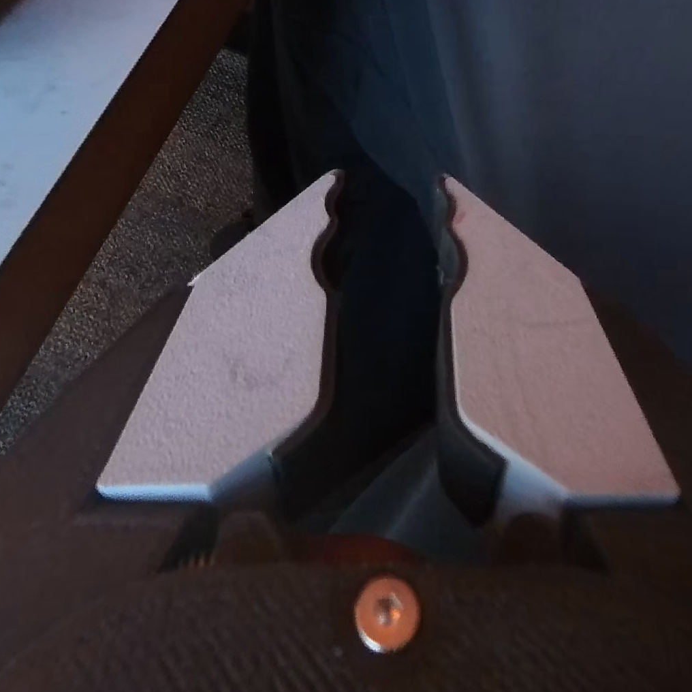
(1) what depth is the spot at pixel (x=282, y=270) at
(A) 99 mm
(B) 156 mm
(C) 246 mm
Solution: A
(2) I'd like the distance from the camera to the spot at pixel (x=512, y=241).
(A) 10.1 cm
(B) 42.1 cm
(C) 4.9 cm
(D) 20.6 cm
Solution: A
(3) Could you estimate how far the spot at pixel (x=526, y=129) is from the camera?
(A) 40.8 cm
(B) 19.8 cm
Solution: B
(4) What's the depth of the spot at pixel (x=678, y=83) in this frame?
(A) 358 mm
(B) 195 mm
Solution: B
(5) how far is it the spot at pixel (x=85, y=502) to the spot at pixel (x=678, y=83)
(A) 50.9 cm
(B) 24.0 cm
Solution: B
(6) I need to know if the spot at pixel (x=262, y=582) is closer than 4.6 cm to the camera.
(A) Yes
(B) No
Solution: B
